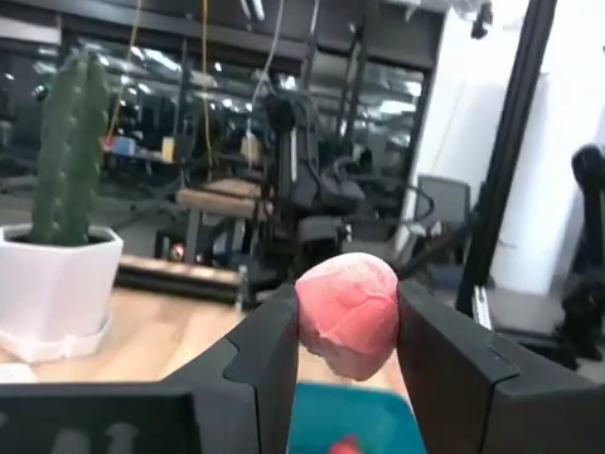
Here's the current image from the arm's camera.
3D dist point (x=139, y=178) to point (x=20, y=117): 1.53 metres
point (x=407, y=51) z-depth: 4.40 metres
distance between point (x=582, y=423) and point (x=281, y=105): 0.72 metres
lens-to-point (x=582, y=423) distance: 0.04 metres
